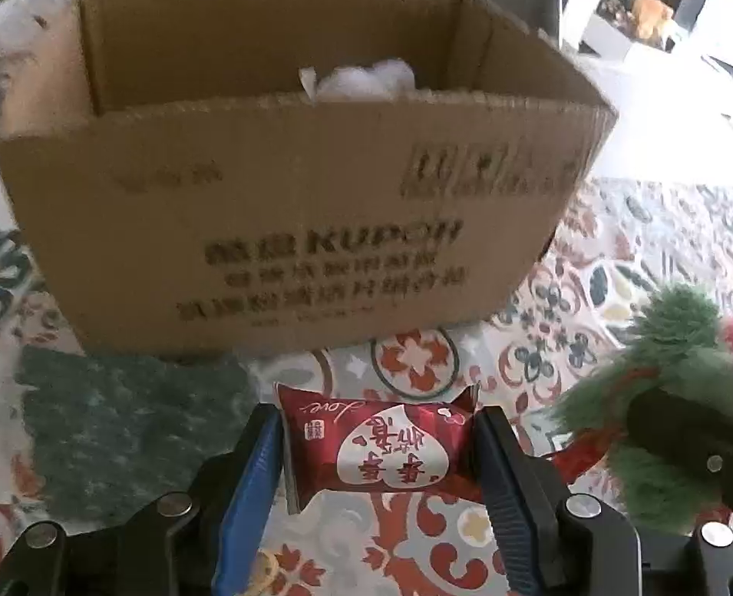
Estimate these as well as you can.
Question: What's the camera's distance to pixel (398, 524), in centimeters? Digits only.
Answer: 20.5

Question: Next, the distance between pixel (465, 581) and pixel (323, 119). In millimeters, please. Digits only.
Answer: 205

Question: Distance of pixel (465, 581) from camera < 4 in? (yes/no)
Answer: No

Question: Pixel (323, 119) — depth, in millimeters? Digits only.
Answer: 131

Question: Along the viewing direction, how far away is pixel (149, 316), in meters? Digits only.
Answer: 0.181

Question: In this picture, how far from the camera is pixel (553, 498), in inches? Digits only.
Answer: 3.1

